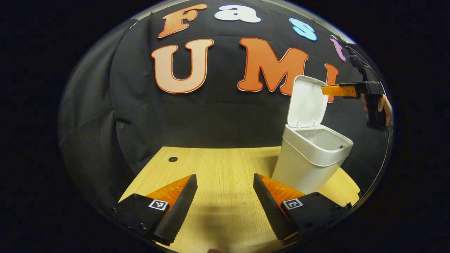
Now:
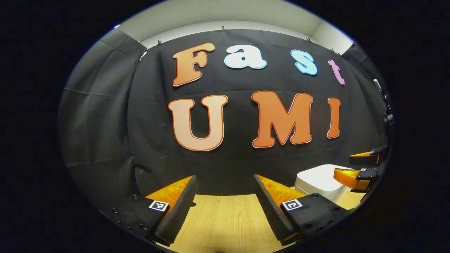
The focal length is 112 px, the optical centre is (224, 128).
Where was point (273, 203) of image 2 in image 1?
on the gripper
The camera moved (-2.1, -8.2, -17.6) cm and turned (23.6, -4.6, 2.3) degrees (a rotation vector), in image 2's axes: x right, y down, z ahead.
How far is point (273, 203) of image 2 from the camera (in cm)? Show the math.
In image 1: it moves with the camera, so can't triangulate
Depth ~ 7.2 cm
